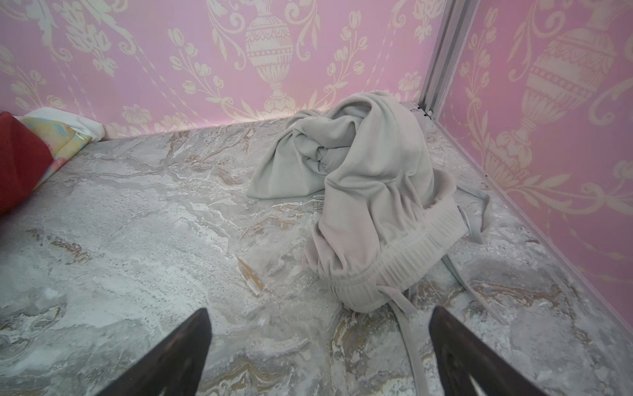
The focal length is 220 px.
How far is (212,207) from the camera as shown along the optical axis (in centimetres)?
30.2

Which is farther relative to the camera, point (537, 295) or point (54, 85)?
point (54, 85)

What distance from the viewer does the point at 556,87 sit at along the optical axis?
271 mm

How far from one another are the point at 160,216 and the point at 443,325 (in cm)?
33.3

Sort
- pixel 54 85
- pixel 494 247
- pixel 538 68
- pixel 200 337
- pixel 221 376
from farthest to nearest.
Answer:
pixel 54 85
pixel 538 68
pixel 494 247
pixel 221 376
pixel 200 337

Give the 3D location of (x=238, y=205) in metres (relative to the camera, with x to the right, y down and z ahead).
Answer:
(-0.108, 0.016, 0.302)

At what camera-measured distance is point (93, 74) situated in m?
0.38

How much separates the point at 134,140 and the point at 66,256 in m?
0.23

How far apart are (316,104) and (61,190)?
446 millimetres

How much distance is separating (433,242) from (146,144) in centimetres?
48.4

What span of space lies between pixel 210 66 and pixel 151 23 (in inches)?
3.61

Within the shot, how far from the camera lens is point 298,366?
18.3 centimetres

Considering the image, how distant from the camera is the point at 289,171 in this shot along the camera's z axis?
296 mm

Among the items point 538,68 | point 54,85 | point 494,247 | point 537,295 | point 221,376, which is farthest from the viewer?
point 54,85

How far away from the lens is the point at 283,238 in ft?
0.87

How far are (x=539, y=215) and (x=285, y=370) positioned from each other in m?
0.37

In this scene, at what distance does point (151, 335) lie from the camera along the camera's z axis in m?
0.20

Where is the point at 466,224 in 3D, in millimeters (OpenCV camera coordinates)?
(147, 30, 221)

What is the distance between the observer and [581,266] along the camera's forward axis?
0.876ft

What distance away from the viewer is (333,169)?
0.880ft

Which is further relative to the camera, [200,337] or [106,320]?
[106,320]

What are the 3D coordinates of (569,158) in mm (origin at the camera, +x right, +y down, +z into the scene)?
(303, -39, 266)

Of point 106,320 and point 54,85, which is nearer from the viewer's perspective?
point 106,320
